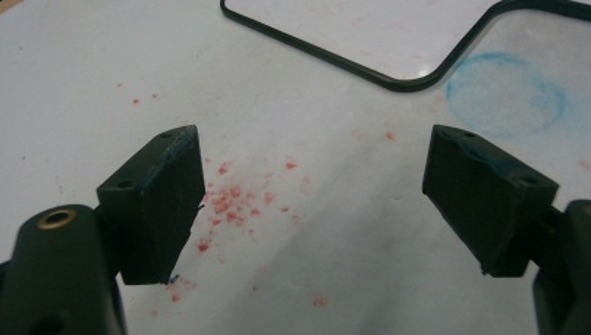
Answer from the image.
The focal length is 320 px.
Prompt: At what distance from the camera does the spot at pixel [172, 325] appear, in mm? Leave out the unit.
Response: 118

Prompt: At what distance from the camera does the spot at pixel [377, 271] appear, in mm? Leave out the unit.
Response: 112

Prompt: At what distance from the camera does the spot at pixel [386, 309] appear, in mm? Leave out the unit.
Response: 106

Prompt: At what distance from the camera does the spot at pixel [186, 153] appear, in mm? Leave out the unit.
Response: 99

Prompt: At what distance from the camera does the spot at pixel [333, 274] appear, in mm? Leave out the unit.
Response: 115

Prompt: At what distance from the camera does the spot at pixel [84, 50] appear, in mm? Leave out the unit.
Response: 231

